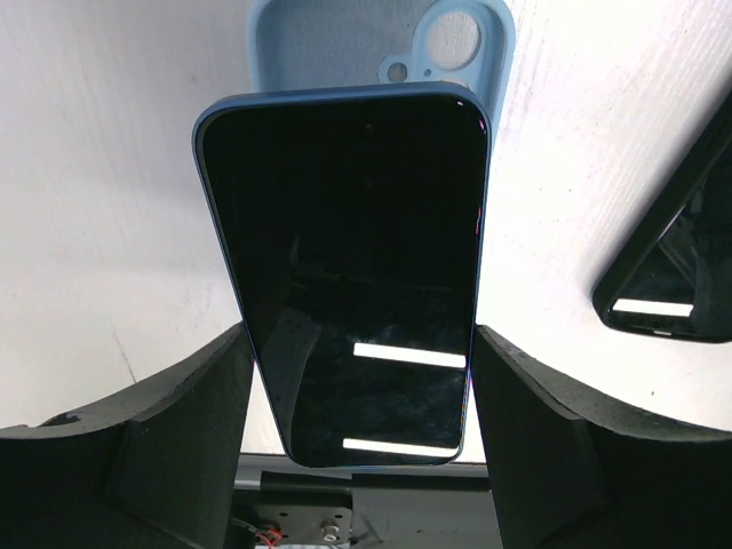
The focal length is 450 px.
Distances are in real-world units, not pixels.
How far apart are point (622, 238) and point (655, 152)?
36 mm

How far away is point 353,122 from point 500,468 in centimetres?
9.4

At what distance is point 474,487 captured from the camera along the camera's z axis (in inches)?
12.56

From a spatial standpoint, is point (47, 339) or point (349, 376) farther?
point (47, 339)

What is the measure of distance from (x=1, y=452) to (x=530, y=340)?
8.20 inches

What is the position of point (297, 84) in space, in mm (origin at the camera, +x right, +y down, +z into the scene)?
(-22, -61, 139)

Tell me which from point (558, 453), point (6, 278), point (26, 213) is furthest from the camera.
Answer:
point (6, 278)

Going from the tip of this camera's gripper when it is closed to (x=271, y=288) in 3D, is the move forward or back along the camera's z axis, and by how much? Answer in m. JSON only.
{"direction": "back", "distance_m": 0.020}

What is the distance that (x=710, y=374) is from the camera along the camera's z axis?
23.7 centimetres

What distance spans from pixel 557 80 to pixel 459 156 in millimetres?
62

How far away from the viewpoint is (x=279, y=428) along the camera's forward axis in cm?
16.7

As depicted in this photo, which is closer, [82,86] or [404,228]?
[404,228]

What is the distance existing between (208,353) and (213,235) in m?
0.076

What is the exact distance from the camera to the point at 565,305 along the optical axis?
0.666 feet

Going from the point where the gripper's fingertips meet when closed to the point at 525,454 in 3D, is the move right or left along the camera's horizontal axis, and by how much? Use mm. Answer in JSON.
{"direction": "right", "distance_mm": 36}

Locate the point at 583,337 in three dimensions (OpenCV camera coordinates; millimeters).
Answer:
(104, 27, 217)

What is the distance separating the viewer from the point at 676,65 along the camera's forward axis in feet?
0.447

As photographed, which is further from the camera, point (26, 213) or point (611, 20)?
point (26, 213)

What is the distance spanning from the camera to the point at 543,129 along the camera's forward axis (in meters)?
0.149

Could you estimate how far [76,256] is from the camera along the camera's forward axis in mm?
183

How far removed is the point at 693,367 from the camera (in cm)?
23.4

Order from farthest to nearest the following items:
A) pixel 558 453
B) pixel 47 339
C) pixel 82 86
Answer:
pixel 47 339, pixel 82 86, pixel 558 453

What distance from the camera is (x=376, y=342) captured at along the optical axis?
0.141m

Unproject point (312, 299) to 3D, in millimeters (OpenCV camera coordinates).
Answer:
(-17, 5, 131)

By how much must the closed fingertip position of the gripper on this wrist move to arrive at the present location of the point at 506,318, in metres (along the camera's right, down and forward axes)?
(0.065, 0.000, 0.058)

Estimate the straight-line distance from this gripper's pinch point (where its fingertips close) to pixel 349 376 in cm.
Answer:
1.6
